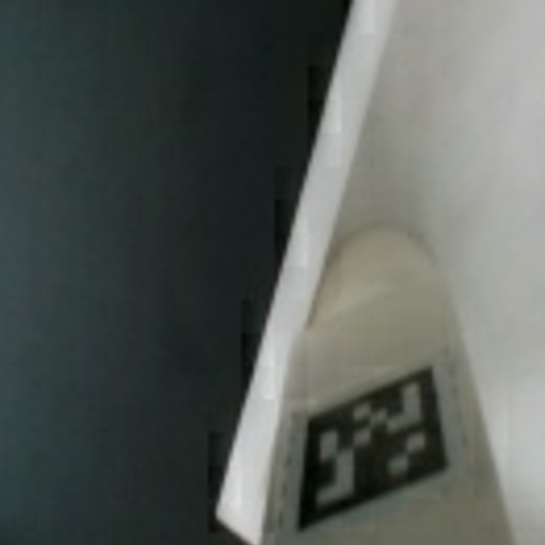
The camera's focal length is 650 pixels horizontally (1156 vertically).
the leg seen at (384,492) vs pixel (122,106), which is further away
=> pixel (122,106)
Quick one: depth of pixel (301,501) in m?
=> 0.088
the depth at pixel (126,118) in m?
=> 0.155
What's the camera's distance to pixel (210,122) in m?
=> 0.153
